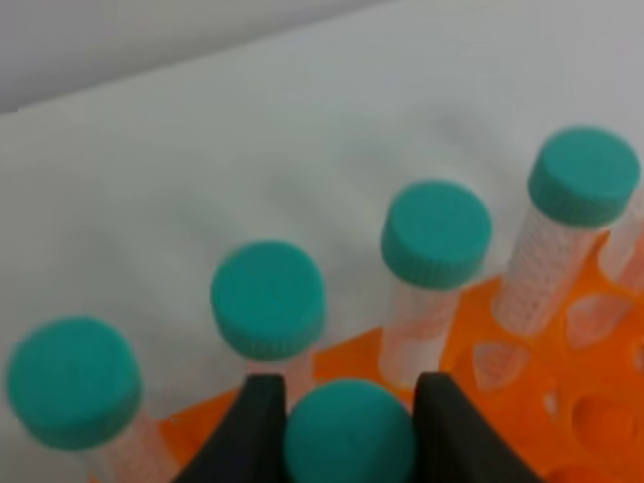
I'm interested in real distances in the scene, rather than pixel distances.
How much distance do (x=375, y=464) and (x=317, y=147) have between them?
0.875ft

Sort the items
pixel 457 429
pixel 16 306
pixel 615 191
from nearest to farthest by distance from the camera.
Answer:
pixel 457 429, pixel 615 191, pixel 16 306

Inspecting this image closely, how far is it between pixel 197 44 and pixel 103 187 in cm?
10.9

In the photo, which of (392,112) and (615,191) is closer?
(615,191)

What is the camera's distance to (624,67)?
1.284ft

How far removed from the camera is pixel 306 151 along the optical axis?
0.354m

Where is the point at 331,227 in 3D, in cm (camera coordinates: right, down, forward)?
(0.4, -0.6, 32.6)

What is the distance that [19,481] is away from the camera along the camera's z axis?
0.255 m

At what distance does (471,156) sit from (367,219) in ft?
0.215

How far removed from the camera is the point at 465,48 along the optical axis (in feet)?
1.315

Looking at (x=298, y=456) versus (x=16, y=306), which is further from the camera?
(x=16, y=306)

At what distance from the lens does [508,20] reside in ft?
1.358

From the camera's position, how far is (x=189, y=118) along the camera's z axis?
1.193 ft

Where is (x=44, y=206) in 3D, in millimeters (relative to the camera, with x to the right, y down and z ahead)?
(-124, -16, 329)

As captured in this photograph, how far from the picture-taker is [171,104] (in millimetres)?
369

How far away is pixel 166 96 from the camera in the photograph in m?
0.372

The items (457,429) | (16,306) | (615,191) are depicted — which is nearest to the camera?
(457,429)

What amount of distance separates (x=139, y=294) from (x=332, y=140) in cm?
12.2

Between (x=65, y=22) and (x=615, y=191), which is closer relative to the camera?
(x=615, y=191)

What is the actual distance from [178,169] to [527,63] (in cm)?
19.4

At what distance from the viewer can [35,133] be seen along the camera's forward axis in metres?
0.354

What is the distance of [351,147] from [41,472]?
197mm

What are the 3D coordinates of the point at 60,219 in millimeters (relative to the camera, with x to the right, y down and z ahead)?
(-116, -10, 325)
